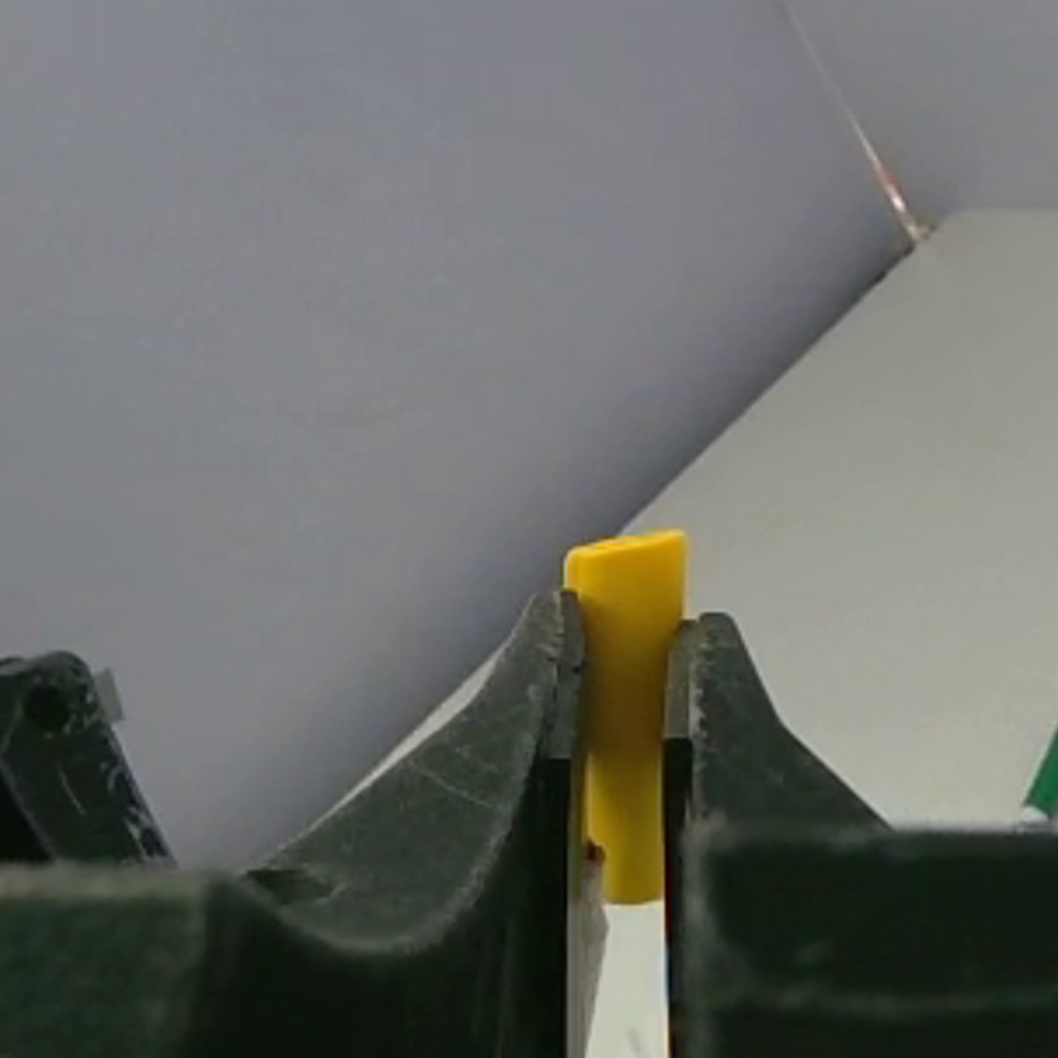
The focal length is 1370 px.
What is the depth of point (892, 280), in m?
0.901
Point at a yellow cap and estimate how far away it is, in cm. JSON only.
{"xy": [628, 582], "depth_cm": 14.5}
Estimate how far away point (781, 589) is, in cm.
70.0
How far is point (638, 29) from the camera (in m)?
0.843
